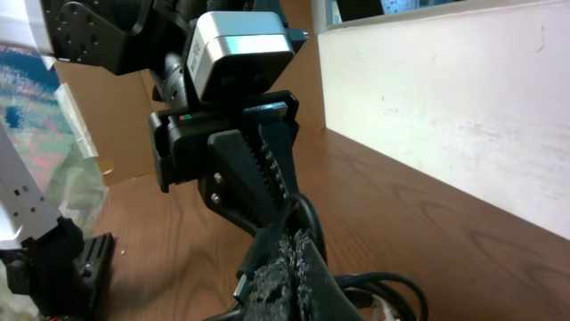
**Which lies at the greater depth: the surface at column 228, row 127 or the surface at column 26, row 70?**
The surface at column 26, row 70.

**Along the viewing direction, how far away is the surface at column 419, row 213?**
576 mm.

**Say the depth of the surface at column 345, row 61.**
926 mm.

